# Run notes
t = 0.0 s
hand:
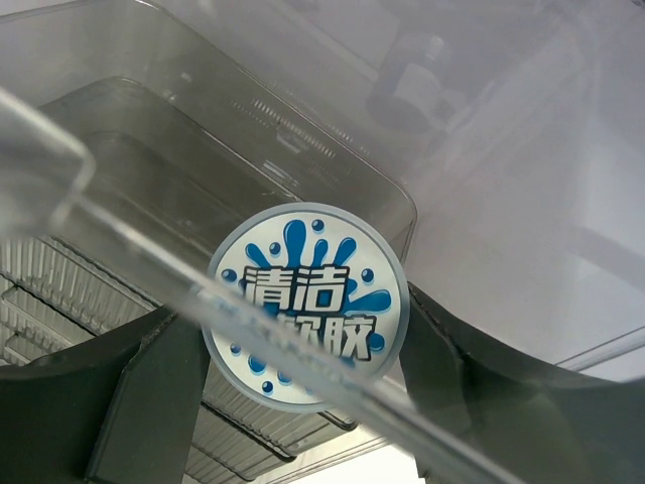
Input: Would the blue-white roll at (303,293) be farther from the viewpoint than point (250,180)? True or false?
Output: False
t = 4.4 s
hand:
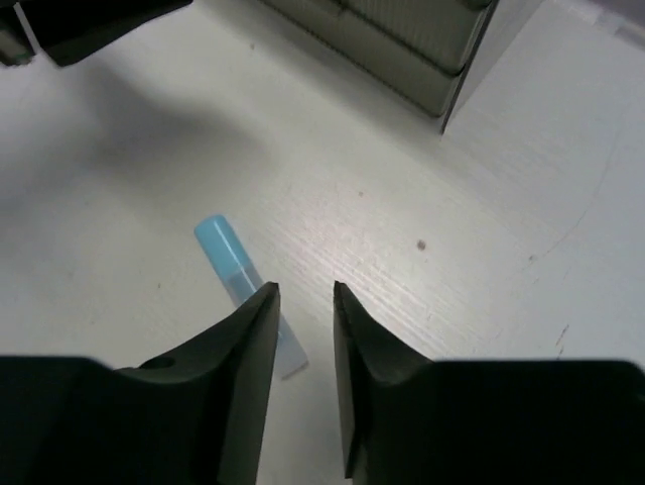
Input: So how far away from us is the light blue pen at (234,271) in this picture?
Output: 10.4 inches
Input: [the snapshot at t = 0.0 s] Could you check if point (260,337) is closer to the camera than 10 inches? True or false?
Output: True
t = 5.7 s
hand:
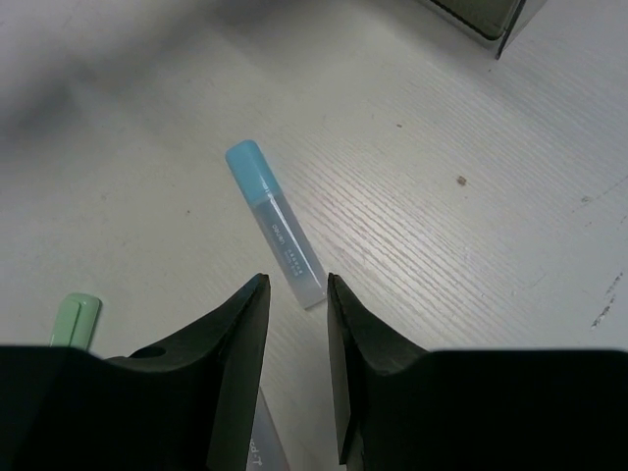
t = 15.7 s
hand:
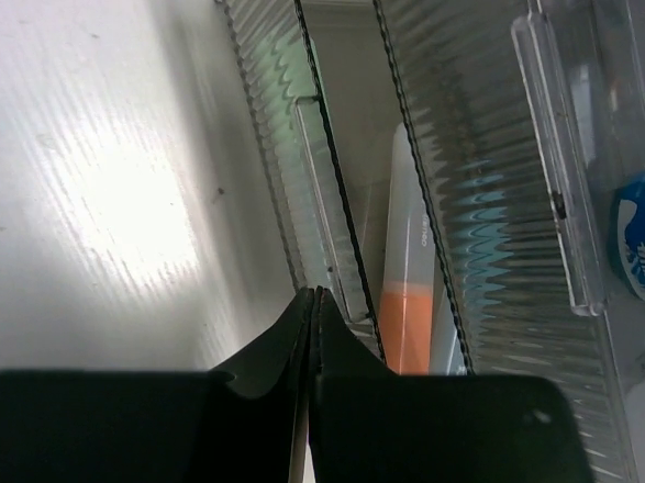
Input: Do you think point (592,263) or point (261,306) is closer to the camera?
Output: Point (592,263)
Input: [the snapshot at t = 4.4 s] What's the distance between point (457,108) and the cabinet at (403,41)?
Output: 3.1 inches
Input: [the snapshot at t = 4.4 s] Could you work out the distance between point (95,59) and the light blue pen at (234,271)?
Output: 9.0 inches
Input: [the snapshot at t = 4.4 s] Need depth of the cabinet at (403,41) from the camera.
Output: 9.1 inches
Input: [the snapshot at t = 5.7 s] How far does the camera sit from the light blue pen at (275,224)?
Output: 10.0 inches
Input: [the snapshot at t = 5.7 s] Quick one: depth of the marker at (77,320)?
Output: 10.2 inches
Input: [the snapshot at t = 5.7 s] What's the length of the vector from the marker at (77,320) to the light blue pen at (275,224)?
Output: 5.9 inches
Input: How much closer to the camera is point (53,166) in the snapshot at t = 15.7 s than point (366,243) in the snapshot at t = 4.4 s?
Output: 3.4 inches
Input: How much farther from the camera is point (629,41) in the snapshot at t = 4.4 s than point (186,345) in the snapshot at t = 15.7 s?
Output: 3.1 inches
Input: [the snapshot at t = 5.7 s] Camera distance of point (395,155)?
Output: 10.1 inches
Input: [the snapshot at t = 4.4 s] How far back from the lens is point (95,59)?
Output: 13.0 inches
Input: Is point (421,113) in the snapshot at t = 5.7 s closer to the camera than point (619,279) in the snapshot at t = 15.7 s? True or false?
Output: False
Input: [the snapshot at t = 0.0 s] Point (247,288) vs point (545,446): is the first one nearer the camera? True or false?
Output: False
